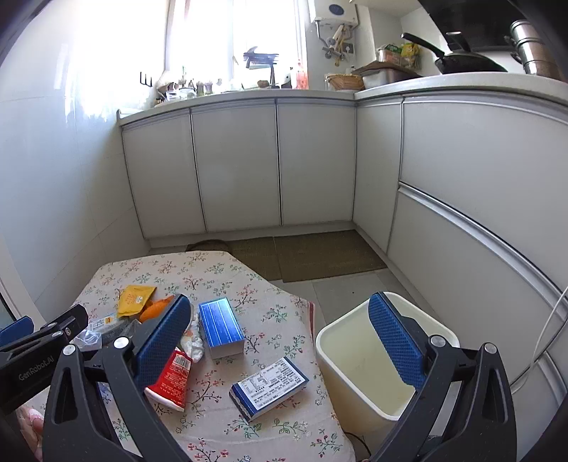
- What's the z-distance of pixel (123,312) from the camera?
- 32.7 centimetres or so.
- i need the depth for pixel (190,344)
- 29.6 centimetres, roughly.
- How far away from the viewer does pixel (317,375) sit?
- 27.8 centimetres.
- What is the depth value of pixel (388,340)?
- 8.2 centimetres.
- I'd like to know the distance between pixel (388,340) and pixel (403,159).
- About 75.4 centimetres.
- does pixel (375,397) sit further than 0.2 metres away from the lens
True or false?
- true
